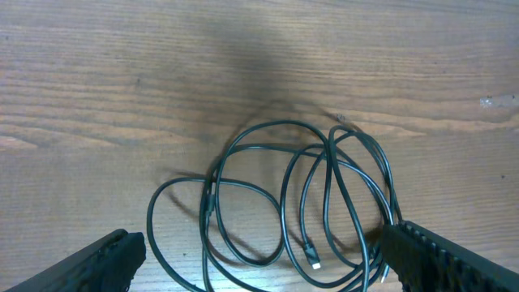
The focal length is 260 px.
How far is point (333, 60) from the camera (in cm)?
34.3
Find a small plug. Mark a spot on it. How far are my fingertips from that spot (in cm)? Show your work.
Where the fingertips would meet: at (258, 239), depth ≈ 9.5 cm
Small plug: at (310, 251), depth ≈ 27.9 cm
Forward = object depth − fingertip depth = 27.9 − 9.5 = 18.4 cm
Right of the fingertips ≈ 5.3 cm
Down from the fingertips ≈ 7.8 cm
Straight-line distance = √(forward² + right² + down²) = √(18.4² + 5.3² + 7.8²) = 20.7 cm
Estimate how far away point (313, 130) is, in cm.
31.2
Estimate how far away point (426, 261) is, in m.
0.072
